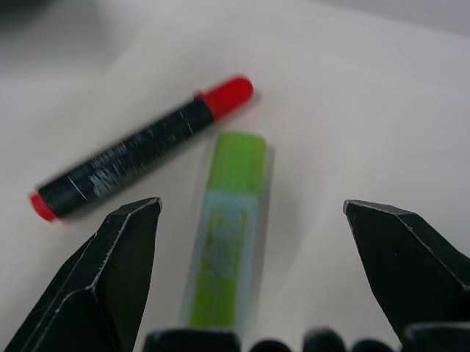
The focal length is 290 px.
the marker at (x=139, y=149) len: 13 centimeters
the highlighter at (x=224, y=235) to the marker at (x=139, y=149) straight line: 6 centimeters
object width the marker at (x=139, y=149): 2 centimeters
